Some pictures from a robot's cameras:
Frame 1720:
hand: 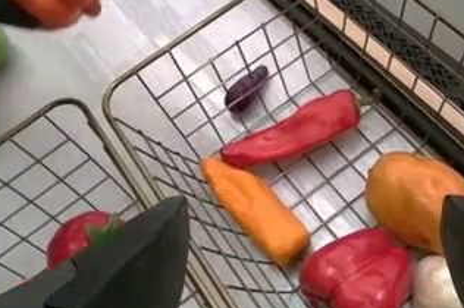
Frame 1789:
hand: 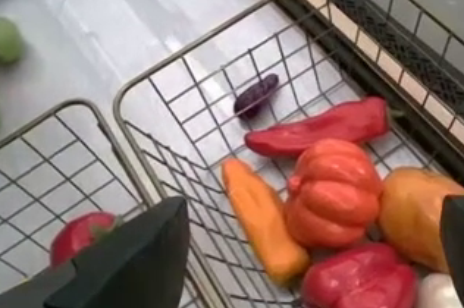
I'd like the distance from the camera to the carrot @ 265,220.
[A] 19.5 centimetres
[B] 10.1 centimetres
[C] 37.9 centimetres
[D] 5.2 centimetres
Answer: [C] 37.9 centimetres
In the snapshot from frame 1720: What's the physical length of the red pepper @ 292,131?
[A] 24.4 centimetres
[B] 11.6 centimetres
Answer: [B] 11.6 centimetres
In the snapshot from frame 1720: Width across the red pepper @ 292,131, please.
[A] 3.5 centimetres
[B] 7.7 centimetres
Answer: [A] 3.5 centimetres
